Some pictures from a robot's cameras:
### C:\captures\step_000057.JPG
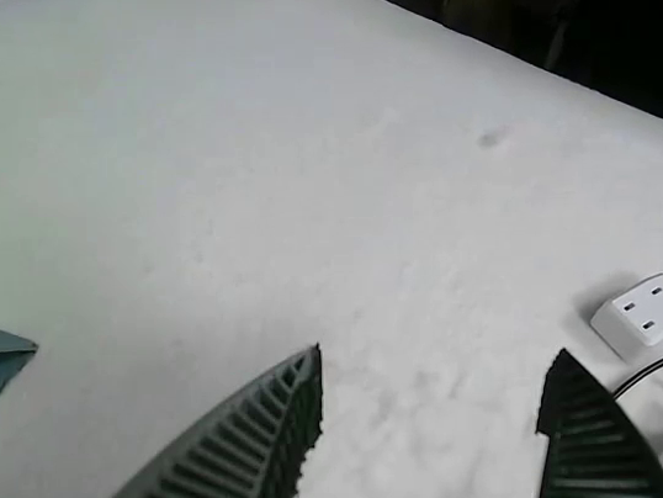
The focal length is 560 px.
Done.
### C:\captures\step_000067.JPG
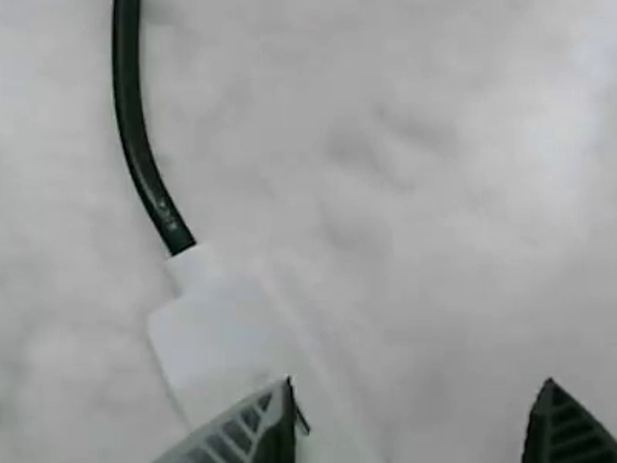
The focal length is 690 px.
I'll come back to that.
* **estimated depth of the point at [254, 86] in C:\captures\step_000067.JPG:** 5.5 inches.
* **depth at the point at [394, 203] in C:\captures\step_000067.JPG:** 5.5 inches.
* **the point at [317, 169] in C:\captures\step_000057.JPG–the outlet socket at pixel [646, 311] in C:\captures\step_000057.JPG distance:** 7.5 inches.
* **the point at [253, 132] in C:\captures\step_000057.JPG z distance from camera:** 13.8 inches.
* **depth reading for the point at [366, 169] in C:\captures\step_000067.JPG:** 5.5 inches.
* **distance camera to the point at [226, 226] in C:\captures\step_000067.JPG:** 5.7 inches.
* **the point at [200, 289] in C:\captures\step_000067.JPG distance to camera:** 5.8 inches.
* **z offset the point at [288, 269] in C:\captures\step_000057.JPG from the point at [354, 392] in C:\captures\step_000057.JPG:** 1.6 inches.
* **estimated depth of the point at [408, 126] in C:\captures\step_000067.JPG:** 5.4 inches.
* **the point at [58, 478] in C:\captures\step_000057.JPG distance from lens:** 8.3 inches.
